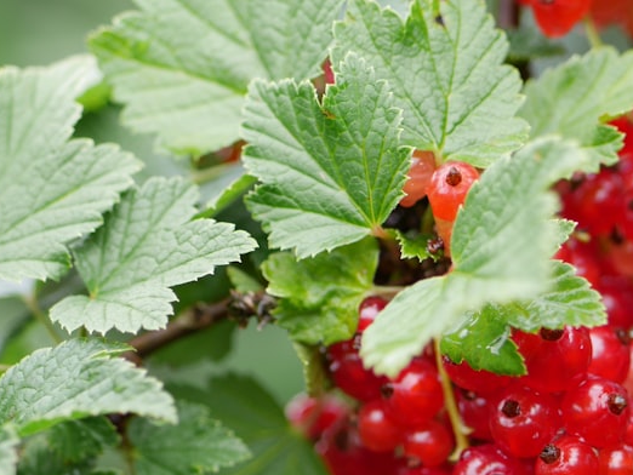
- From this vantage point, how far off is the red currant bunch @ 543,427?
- 0.207 m.
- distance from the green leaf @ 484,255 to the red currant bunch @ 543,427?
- 0.027 m.
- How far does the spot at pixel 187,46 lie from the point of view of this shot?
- 0.227 m.
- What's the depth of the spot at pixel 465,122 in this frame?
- 0.207 m.
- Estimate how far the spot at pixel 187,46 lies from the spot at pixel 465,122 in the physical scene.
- 0.043 m.
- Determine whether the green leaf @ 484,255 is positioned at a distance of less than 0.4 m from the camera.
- Yes.
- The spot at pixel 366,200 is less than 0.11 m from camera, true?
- No.
